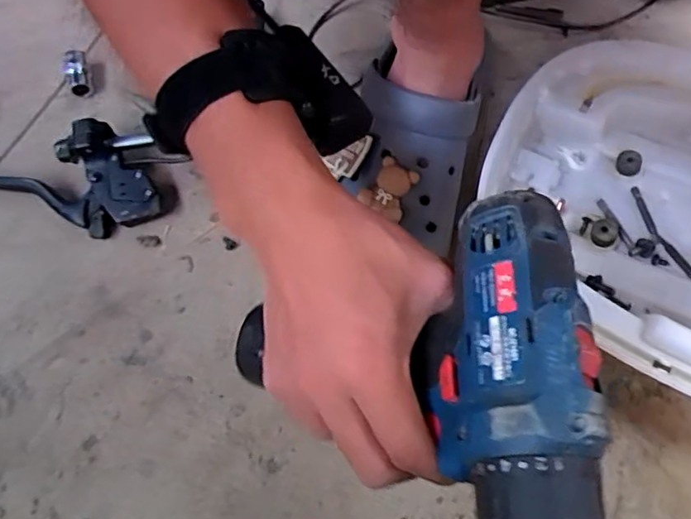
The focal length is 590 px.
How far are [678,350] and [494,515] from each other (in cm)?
24.5

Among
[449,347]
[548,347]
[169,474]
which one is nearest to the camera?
[548,347]

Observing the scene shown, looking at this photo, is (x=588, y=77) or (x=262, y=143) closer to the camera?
(x=262, y=143)

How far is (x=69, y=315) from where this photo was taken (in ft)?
1.513

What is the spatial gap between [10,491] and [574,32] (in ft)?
1.874

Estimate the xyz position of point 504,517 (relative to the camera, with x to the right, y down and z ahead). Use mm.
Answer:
(55, 87, 202)

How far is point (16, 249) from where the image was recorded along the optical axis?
1.615 feet

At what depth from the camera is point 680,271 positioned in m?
0.414

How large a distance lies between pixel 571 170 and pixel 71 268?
1.310 ft

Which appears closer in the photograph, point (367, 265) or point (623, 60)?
point (367, 265)

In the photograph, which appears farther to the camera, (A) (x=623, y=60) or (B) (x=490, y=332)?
(A) (x=623, y=60)

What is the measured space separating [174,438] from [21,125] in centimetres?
31.8

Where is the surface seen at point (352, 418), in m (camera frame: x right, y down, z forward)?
(0.004, 0.063, 0.243)

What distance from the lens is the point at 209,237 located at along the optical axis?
18.76 inches

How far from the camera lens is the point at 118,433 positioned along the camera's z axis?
16.76 inches

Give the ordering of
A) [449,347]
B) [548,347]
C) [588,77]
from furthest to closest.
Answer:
[588,77] → [449,347] → [548,347]

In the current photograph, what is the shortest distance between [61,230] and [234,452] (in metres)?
0.226

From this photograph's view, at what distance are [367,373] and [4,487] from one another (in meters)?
0.314

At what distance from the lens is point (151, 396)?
1.425 feet

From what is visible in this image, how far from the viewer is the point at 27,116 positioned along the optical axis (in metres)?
0.562

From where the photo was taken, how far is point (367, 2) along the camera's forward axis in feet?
1.817

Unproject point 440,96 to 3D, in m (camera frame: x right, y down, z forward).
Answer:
(0.064, -0.109, 0.385)

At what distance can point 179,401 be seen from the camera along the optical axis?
0.431 m
